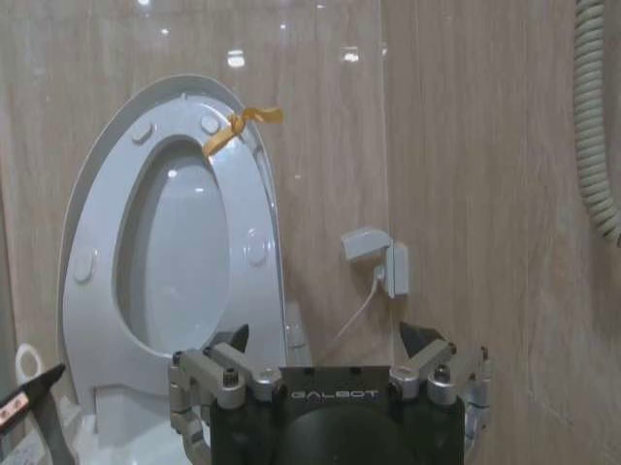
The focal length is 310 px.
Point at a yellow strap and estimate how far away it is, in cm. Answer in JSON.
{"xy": [236, 128], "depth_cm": 57.2}
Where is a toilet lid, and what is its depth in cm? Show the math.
Location: (171, 259)
Edges: (63, 246), (277, 226)
Apparent size = sqrt((277 - 63)^2 + (246 - 226)^2) = 215 px
Actual size: about 37.8 cm
Depth = focal length * actual size / apparent size = 310 * 37.8 / 215 = 54.5 cm
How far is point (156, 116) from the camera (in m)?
0.595
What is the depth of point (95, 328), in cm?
51.5
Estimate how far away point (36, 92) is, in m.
0.826
